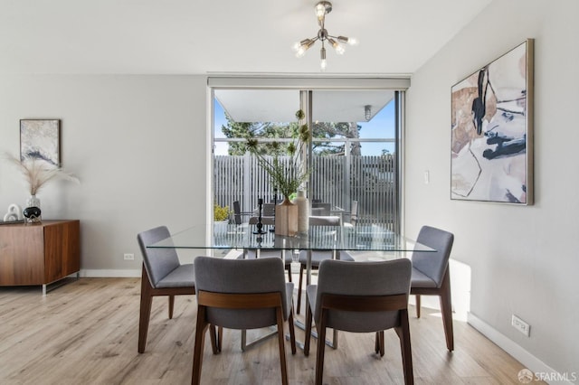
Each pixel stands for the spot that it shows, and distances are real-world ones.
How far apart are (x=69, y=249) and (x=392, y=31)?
415 centimetres

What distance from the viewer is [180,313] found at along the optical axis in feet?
8.98

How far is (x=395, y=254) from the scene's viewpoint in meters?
2.69

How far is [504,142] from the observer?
2.05 m

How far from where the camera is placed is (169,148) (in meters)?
3.73

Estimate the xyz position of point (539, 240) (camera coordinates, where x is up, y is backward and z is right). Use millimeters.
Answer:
(-289, -1810, 1495)

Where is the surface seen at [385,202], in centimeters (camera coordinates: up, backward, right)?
(-14, -395, 126)

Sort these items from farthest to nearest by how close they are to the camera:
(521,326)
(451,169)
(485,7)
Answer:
(451,169)
(485,7)
(521,326)

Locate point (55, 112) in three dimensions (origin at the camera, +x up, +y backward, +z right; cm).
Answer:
(98, -371, -287)

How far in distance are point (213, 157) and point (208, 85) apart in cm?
88

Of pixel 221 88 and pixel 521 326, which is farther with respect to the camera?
pixel 221 88

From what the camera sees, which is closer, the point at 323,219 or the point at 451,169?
the point at 451,169

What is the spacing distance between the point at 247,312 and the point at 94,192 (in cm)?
314

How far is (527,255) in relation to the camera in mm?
1900

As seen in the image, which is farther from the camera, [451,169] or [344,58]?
[344,58]

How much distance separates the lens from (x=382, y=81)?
3734mm

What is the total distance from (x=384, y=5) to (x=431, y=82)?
123 centimetres

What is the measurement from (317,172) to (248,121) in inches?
44.1

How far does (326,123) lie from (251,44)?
1.41 m

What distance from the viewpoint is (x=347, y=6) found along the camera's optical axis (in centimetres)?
229

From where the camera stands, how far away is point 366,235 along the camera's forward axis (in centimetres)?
229

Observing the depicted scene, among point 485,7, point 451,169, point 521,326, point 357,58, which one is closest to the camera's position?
point 521,326

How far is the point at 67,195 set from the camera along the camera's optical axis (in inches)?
147
